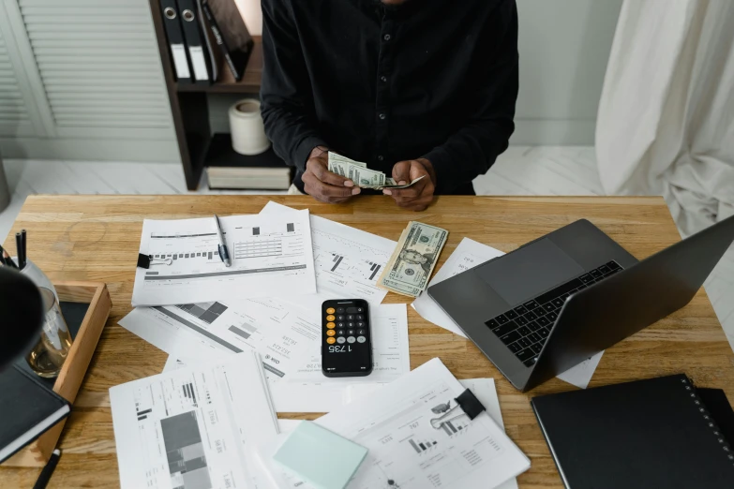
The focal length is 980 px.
Which one is more distant from the lens: the bar graph printout at column 203, row 268 or the printed document at column 419, row 439?
the bar graph printout

Find the depth of the laptop keyboard. Round it.
1.5m

Is the width of the smartphone above 0.2m?
no

Confirm or deny: the printed document at column 419, row 439 is wider than 0.3m.
no

I need the length of the printed document at column 419, row 439. Round it.
0.4m

Sanity check: how long is the bar graph printout at column 203, row 268 really? Round it.
0.3m

Give me the depth of the smartphone. Round it.
1.5m

